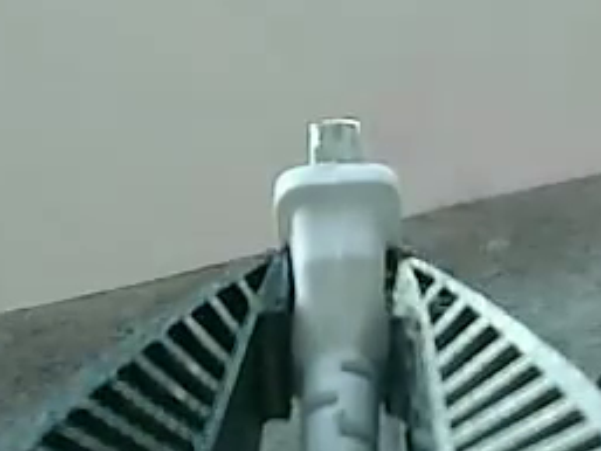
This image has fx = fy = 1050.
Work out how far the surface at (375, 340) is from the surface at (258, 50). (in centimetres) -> roughly 47.6 centimeters
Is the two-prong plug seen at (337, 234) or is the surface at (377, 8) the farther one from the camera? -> the surface at (377, 8)
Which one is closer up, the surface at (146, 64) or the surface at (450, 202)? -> the surface at (146, 64)
